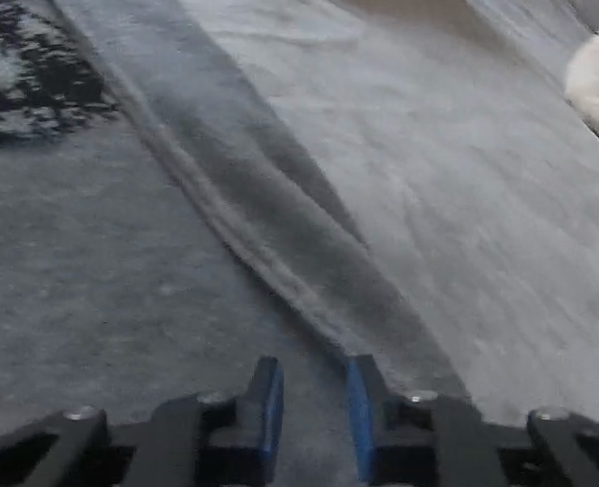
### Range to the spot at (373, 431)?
Its depth is about 10.4 centimetres.

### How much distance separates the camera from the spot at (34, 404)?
It's roughly 13.6 centimetres from the lens.

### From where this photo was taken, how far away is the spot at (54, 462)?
I'd estimate 7.8 centimetres.

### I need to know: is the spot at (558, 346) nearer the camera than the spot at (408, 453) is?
No.

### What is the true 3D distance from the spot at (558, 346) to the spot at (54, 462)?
Around 23.3 centimetres.

